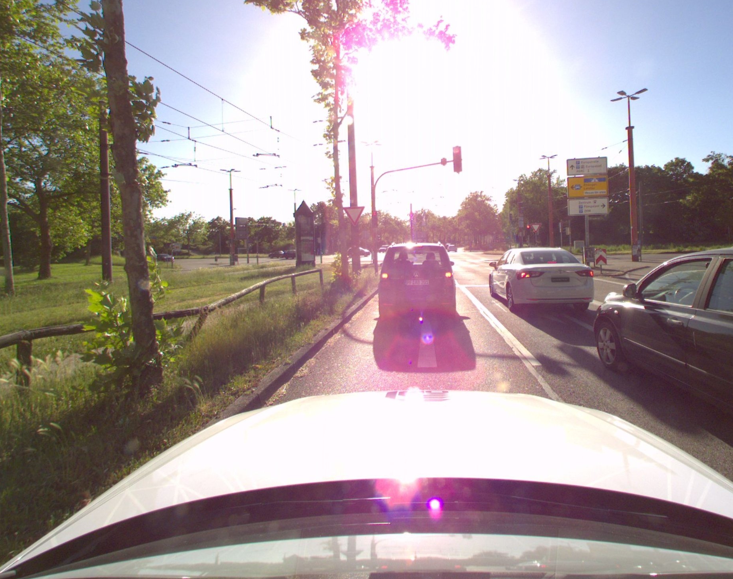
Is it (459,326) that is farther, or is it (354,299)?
(354,299)

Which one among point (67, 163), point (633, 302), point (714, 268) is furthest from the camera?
point (67, 163)

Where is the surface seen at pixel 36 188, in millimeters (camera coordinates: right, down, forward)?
(-22138, -6936, 28384)

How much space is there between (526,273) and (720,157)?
238 feet

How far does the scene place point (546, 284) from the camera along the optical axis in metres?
7.87

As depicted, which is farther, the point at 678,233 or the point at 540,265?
the point at 678,233

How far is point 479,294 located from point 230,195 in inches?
1885

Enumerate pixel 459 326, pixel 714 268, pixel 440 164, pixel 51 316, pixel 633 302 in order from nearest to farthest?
pixel 714 268, pixel 633 302, pixel 459 326, pixel 51 316, pixel 440 164

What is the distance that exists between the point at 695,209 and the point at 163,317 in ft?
255

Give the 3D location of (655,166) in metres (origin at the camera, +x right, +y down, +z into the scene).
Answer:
(51.55, -21.28, 60.99)

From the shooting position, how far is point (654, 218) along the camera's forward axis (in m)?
55.8

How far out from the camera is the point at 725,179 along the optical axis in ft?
173

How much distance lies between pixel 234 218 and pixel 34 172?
29351 millimetres

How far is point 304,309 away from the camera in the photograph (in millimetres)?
7836

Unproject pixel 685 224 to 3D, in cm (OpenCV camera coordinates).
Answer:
(5138, -999, 5567)

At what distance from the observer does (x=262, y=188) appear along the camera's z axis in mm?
23035

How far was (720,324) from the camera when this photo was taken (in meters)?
2.71

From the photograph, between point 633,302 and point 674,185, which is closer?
point 633,302

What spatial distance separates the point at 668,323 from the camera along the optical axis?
331 cm

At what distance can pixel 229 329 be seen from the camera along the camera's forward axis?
555 centimetres

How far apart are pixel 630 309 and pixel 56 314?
446 inches

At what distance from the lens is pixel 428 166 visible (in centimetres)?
1692

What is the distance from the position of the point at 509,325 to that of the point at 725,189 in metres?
73.2
